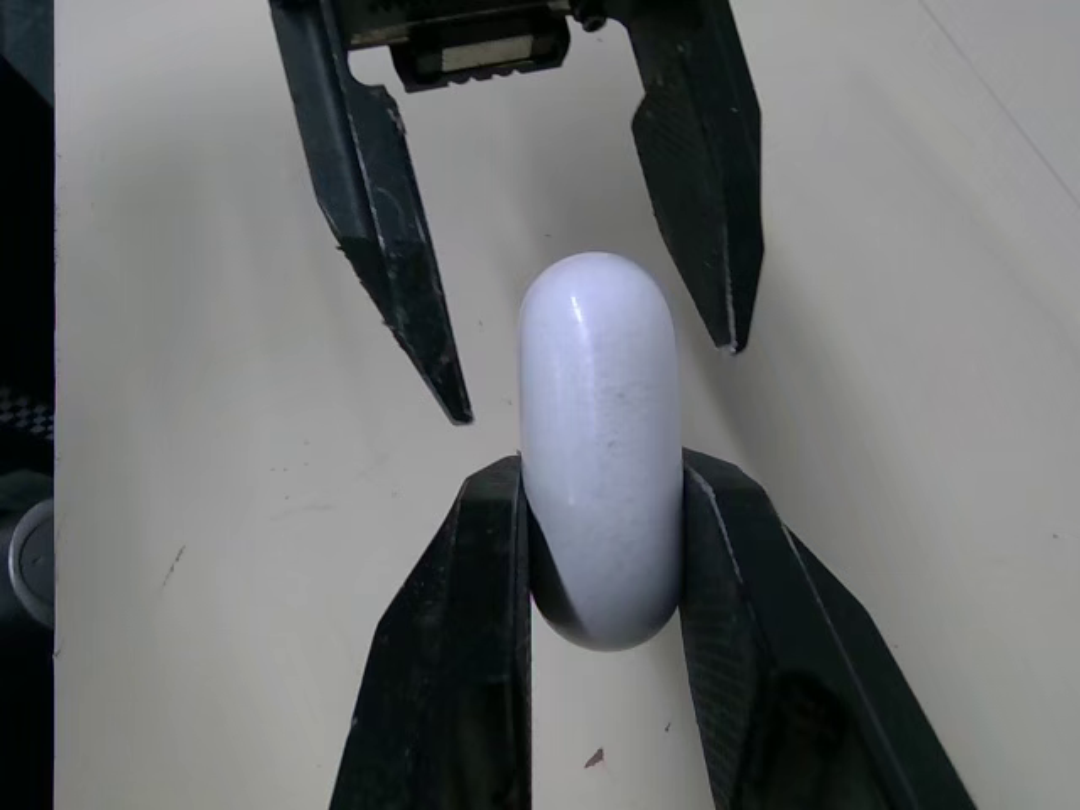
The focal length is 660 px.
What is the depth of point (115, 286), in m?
0.25
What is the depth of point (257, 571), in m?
0.20
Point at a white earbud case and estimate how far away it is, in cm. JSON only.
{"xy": [594, 442], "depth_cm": 7.6}
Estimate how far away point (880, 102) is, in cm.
25.9
